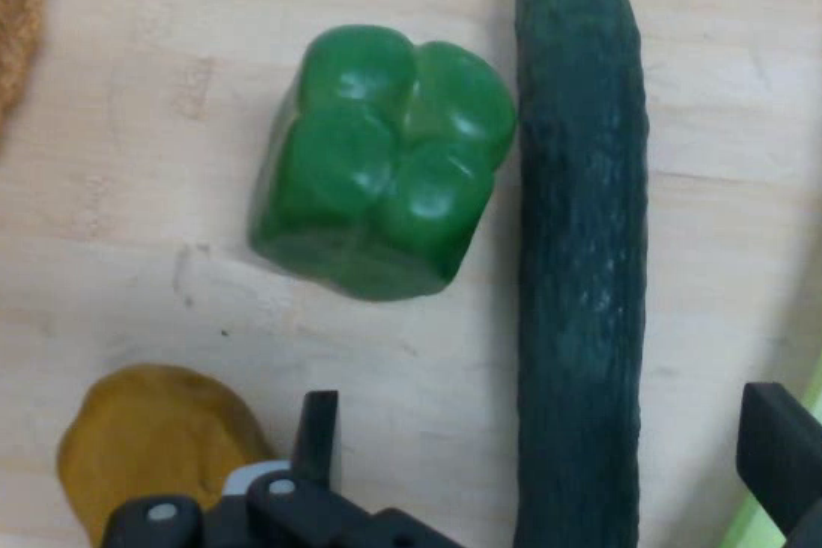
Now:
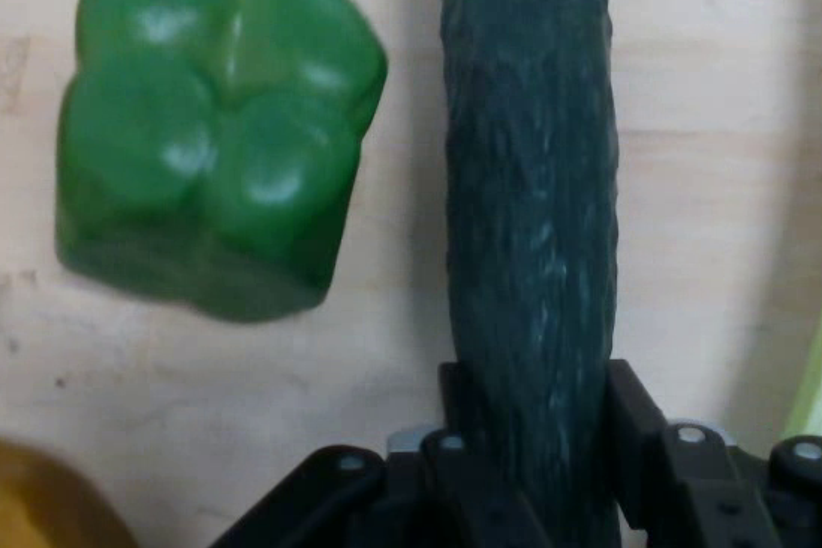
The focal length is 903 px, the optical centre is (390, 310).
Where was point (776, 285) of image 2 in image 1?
[794, 309]
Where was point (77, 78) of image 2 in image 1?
[299, 118]
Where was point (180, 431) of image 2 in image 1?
[315, 380]
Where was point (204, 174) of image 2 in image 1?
[386, 195]
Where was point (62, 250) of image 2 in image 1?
[254, 236]
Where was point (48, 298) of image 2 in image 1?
[218, 268]
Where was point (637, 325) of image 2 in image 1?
[680, 331]
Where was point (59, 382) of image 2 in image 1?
[223, 333]
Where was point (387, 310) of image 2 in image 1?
[482, 301]
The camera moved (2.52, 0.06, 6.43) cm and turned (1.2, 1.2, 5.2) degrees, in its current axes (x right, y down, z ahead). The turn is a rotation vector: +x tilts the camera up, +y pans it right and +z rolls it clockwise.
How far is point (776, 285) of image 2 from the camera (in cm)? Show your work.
In image 1: (794, 309)
Lens distortion: small
Corrected for the turn = (794, 309) rotated by (-1.2, -1.2, -5.2) degrees = (771, 292)
Shift in y = 292 - 285 = 7 px, too small to triangulate
Estimated depth ≈ 23.5 cm
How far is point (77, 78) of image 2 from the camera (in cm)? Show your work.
In image 1: (299, 118)
Lens distortion: small
Corrected for the turn = (299, 118) rotated by (-1.2, -1.2, -5.2) degrees = (264, 147)
Shift in x = 264 - 77 = 187 px
Pixels from centre = 264 - 390 = -126 px
Depth = (focal length × move right - pixels from centre × move ahead) / shift = (903 × 2.52 - (-126) × 6.43) / 187 = (2275.56 - (-810.18)) / 187 = 3085.74 / 187 = 16.5 cm
